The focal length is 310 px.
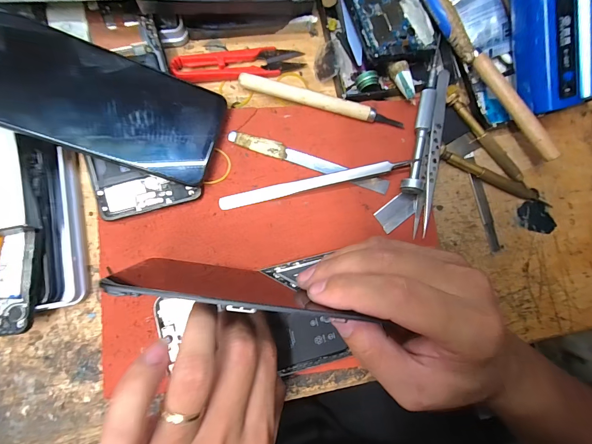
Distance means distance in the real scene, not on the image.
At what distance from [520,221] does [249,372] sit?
0.805ft

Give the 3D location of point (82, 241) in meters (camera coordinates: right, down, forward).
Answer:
(-0.154, 0.014, 0.224)

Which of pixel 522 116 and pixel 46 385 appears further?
pixel 522 116

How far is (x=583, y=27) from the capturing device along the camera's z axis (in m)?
0.234

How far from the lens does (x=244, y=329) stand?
7.14 inches

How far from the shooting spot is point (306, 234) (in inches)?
9.42

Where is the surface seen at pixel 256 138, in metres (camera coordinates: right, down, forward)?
(-0.030, -0.064, 0.238)

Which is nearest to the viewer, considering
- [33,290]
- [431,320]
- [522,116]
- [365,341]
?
[431,320]

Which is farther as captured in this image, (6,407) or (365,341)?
(6,407)

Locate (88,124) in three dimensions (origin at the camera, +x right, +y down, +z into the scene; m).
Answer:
(-0.134, -0.063, 0.201)

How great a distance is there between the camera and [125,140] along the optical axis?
0.206m

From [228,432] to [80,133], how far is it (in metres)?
0.196

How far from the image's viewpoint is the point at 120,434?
123 mm

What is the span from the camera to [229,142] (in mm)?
239

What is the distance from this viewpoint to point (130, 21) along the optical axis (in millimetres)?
221

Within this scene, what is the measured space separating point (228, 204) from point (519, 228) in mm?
239

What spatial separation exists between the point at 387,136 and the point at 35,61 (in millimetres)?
245

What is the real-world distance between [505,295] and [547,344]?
0.280m

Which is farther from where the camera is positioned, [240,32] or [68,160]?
[240,32]

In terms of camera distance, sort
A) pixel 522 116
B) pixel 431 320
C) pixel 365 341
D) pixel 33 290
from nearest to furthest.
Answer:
1. pixel 431 320
2. pixel 365 341
3. pixel 33 290
4. pixel 522 116

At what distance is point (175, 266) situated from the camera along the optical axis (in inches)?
9.02

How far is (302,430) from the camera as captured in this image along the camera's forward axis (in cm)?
35.9

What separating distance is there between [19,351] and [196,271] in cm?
13.1
